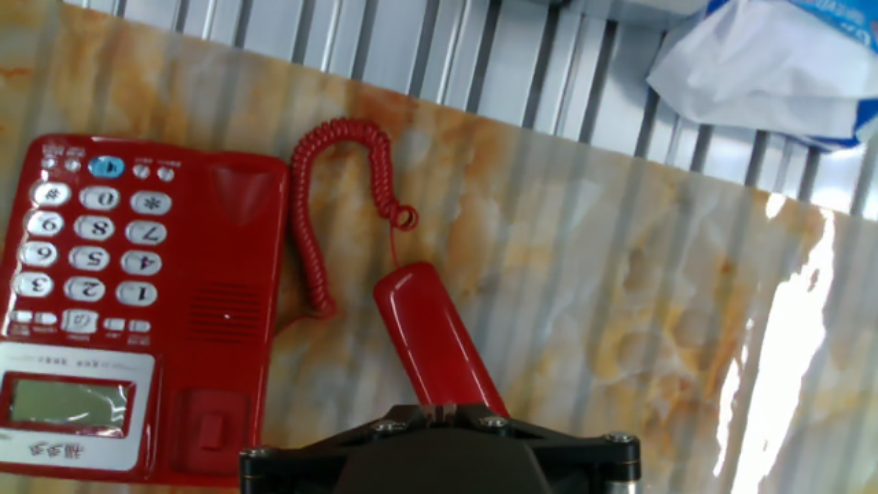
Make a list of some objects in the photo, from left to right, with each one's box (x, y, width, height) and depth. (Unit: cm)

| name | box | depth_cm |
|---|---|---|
| red desk telephone | [0, 119, 506, 367] | 37.2 |
| white tissue pack | [648, 0, 230, 150] | 37.4 |

